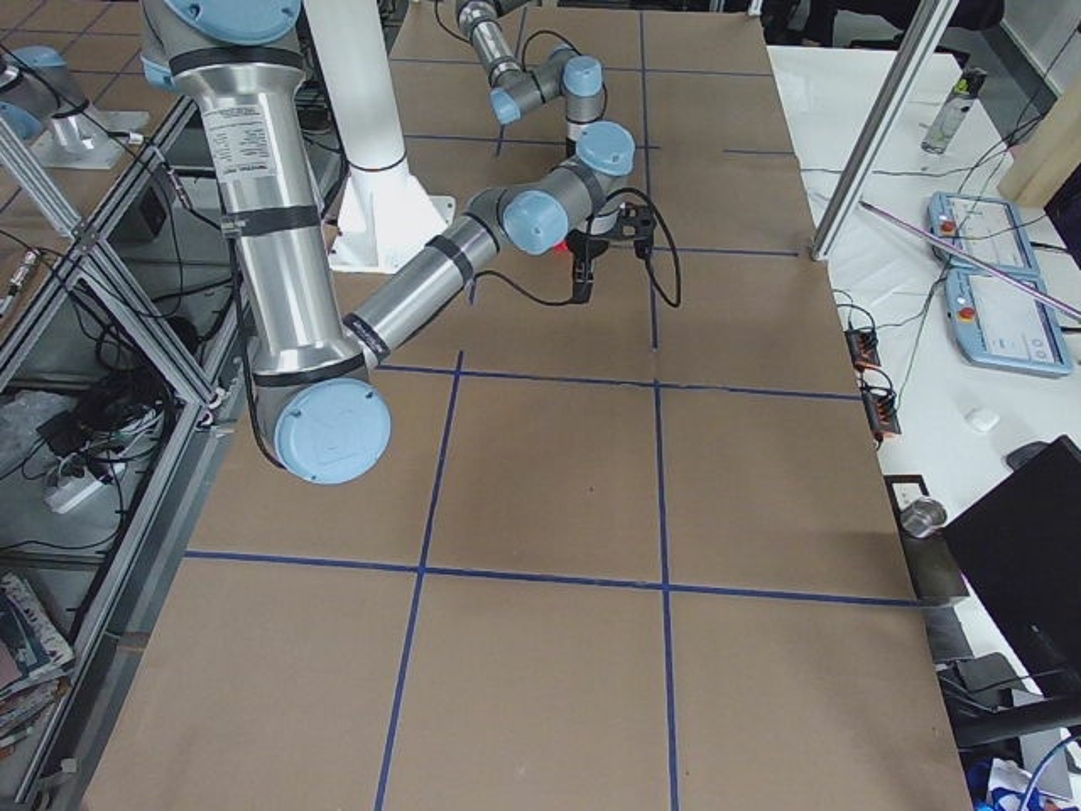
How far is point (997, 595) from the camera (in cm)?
91.9
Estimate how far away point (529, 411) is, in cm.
120.1
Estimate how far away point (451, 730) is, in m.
0.890
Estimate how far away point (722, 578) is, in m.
1.016
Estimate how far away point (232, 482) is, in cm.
111.5
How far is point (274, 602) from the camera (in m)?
0.997
